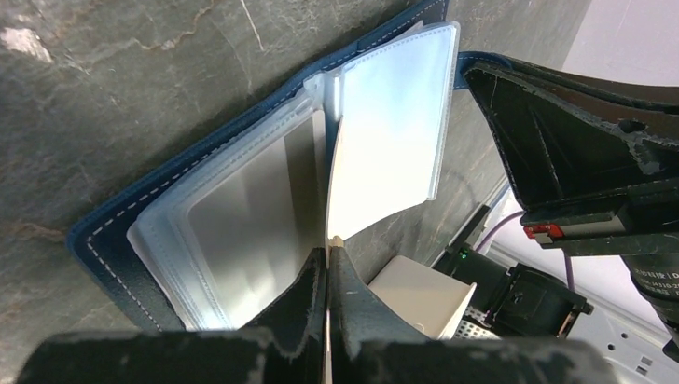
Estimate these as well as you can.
**Let me know the depth of the point at (14, 159).**
7.3 cm.

**Pick the nearer of the point at (556, 9) and the point at (103, 66).**
The point at (103, 66).

**Any idea how far the point at (260, 81) is from the point at (103, 66)?**
4.4 cm.

